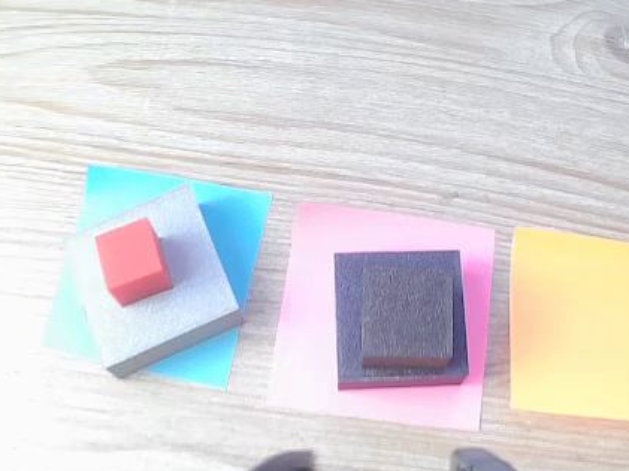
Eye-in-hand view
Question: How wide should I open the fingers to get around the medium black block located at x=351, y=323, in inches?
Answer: approx. 2.4 in

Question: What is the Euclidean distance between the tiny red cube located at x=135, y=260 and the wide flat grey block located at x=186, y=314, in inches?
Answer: approx. 1.4 in

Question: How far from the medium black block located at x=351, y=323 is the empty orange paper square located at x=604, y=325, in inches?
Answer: approx. 5.3 in

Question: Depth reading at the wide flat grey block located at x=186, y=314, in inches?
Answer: approx. 12.5 in

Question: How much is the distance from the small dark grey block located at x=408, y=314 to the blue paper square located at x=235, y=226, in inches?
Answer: approx. 4.4 in

